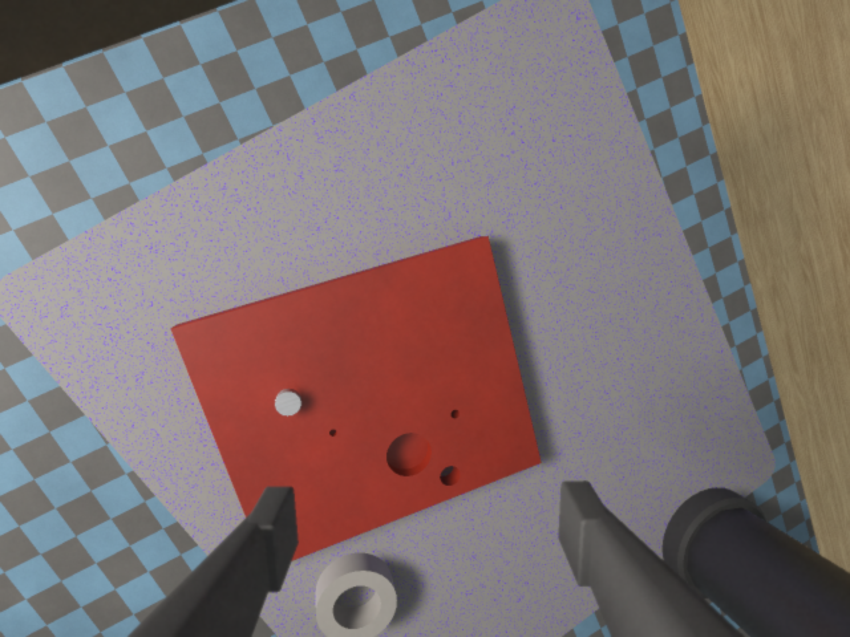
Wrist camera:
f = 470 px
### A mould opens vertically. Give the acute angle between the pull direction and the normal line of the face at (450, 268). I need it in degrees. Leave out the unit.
0

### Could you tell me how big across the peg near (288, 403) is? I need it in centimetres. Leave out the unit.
1.5

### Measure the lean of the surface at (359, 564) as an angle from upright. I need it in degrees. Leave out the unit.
1

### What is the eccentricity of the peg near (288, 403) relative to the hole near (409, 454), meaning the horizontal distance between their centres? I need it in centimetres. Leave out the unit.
8.7

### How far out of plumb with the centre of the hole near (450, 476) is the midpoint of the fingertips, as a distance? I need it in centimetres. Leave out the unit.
11.1

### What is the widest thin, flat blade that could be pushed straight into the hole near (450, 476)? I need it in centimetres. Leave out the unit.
1.5

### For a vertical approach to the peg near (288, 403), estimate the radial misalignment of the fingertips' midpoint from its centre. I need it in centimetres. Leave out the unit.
5.2

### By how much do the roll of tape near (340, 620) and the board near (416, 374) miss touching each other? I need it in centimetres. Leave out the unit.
2.0

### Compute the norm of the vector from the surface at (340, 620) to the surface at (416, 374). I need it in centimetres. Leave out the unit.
17.7

